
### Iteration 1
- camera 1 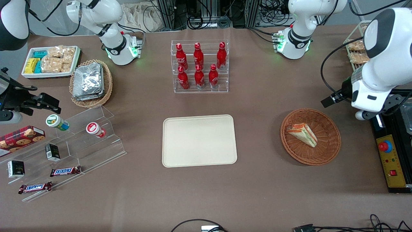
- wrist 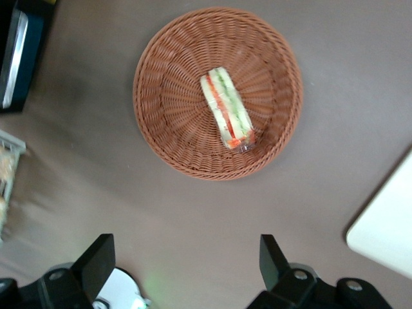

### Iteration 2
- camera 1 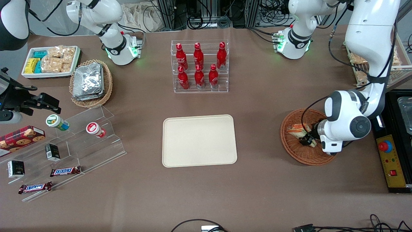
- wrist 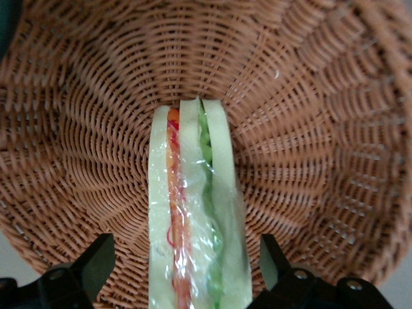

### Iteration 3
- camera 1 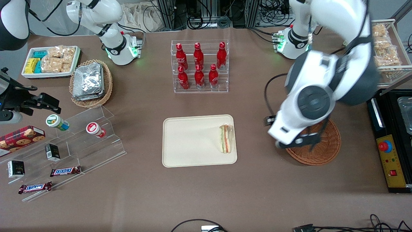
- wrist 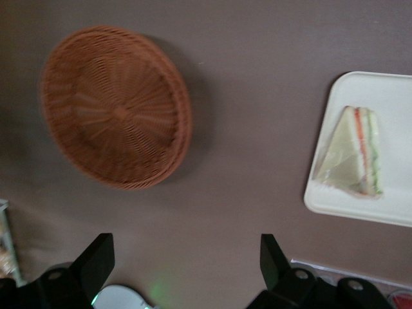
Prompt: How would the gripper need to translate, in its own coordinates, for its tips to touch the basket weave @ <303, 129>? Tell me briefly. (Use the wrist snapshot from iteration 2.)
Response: Move 0.078m right, 0.070m up and 0.018m forward.

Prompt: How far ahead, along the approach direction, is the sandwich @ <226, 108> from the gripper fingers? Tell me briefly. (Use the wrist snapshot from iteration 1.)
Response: Approximately 0.249m.

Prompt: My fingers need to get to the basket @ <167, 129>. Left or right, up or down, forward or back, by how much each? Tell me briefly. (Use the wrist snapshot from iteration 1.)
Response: Looks like 0.066m left, 0.053m up and 0.347m forward.

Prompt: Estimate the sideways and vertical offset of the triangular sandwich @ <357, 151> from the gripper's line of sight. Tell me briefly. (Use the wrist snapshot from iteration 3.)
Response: The move is 0.276m right and 0.017m up.

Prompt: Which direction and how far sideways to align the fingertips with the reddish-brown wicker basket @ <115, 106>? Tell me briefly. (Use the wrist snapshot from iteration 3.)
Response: Roughly 0.163m left for the reddish-brown wicker basket @ <115, 106>.

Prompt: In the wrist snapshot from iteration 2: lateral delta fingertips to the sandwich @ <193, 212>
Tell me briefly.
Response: Roughly 0.005m right.

